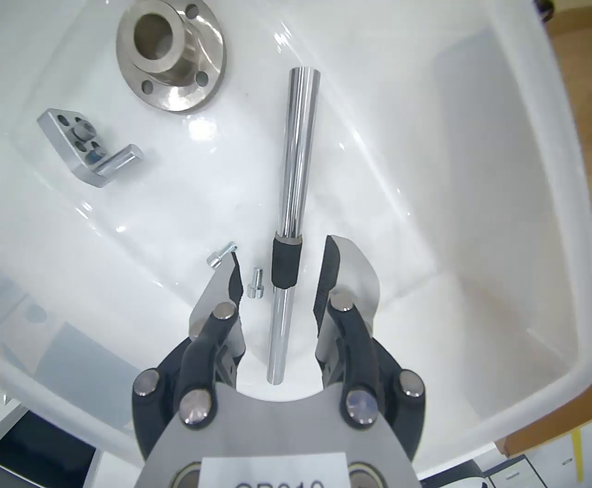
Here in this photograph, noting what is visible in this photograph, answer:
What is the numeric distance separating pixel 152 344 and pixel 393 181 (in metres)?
0.242

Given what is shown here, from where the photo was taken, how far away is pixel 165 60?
10.4 centimetres

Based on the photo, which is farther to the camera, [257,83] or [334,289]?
[257,83]

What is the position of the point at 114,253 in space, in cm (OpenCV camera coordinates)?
(-13.5, 0.5, 16.6)

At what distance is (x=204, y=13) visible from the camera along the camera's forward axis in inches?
4.22

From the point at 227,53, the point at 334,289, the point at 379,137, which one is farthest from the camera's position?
the point at 379,137

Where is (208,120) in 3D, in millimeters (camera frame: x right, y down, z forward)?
(-51, -76, 131)

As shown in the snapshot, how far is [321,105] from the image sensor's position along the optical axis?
0.130 meters

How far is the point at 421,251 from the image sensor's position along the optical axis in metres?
0.171

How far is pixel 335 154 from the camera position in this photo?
0.142 meters

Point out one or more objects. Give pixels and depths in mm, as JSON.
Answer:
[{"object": "bracket", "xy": [83, 143], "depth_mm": 124}, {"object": "flange", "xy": [171, 56], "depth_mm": 103}, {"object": "steel rod", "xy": [300, 152], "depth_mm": 128}, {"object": "small screw", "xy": [254, 283], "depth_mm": 179}]

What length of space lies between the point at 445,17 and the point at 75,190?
25.3 centimetres

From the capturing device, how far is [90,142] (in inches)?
4.99

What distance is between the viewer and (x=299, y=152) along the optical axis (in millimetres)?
128

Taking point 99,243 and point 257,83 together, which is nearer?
point 257,83

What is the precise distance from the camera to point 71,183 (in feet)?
0.469

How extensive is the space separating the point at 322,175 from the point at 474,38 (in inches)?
4.61

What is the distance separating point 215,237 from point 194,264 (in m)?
0.029
